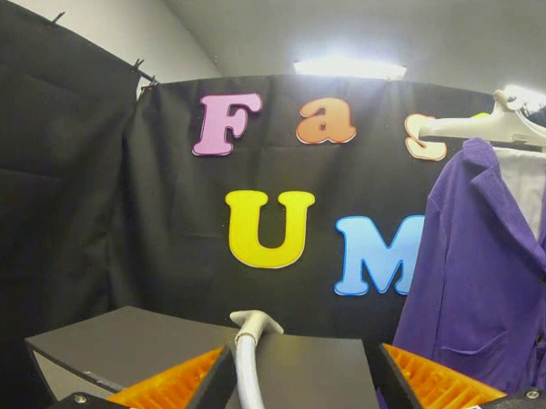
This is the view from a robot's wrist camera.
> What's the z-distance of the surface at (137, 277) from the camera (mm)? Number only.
977
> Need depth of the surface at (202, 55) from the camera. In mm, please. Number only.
2448
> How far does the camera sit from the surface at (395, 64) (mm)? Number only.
2636
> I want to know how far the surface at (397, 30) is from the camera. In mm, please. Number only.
2057
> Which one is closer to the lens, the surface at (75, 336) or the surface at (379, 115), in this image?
surface at (75, 336)
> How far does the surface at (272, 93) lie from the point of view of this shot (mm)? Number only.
1147
